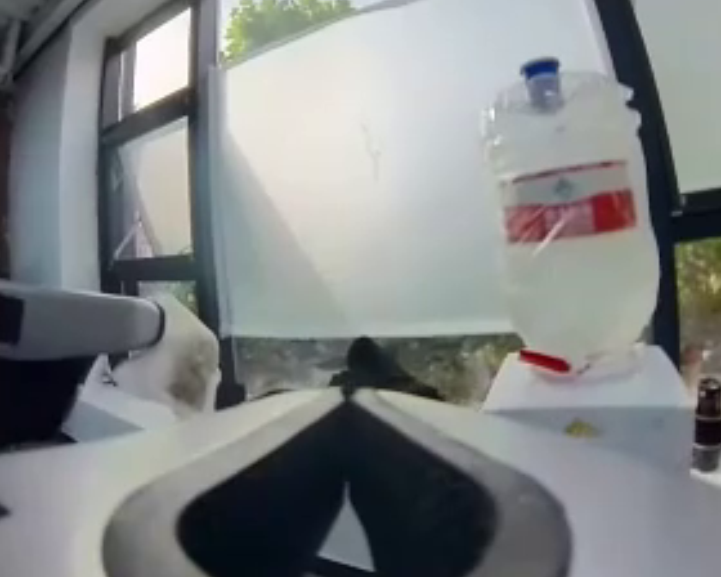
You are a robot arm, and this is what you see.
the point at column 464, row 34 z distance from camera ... 1.08 meters
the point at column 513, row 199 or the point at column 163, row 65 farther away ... The point at column 163, row 65
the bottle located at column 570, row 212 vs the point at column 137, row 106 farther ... The point at column 137, row 106
